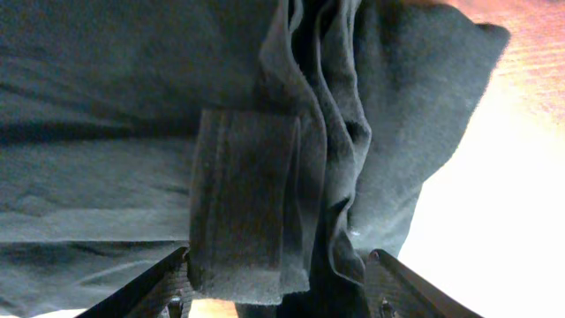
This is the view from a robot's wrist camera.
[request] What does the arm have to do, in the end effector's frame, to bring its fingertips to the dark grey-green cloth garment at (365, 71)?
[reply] 3.4 cm to the right, 5.5 cm up, 4.6 cm forward
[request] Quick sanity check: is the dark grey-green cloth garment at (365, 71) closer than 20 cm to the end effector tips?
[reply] Yes
